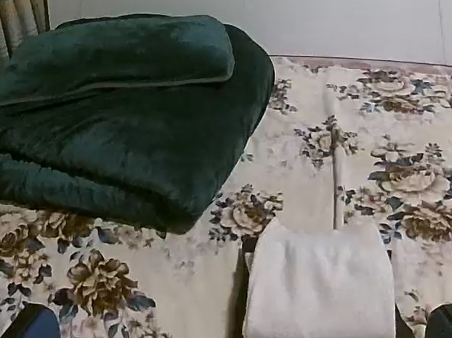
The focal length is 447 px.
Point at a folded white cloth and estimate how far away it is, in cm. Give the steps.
Location: (319, 291)
Endpoints: (249, 282), (393, 285)
Span in the image = √((393 - 249)² + (285 - 282)²) = 144 px
Physical span ≈ 24.2 cm
Depth = focal length × physical span / span in the image = 447 × 24.2 / 144 = 75.1 cm
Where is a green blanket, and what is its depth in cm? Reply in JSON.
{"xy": [107, 127], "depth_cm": 98.4}
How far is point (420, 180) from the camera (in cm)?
106.9
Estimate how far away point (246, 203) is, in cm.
102.1
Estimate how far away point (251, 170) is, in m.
1.12
